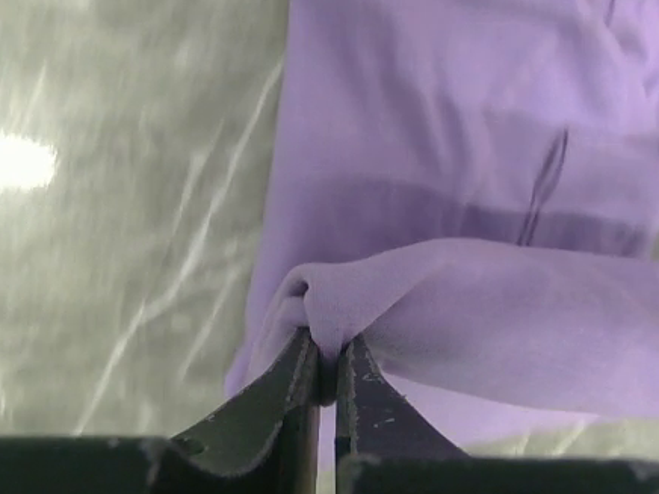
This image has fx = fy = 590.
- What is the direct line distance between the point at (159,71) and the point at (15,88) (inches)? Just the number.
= 2
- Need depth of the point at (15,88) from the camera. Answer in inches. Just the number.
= 8
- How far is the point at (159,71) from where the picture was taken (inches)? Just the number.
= 8
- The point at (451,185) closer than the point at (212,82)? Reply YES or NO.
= NO
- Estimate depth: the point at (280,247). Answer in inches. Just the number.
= 10
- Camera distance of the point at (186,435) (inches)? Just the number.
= 3
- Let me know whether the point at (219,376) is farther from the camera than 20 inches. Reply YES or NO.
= NO
